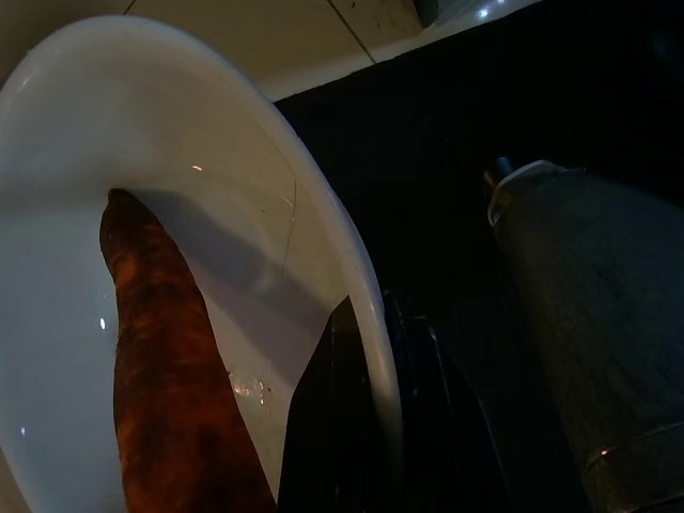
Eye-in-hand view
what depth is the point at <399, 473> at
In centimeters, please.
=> Estimated at 6.8 cm.
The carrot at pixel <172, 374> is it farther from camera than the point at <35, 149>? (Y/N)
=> N
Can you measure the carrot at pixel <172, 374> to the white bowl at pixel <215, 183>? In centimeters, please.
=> ~5.5 cm
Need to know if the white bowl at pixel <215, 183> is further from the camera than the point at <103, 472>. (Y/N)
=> N
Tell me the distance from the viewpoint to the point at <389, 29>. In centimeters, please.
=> It's 58.0 cm away.
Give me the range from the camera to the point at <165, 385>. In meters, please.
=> 0.100 m or so.
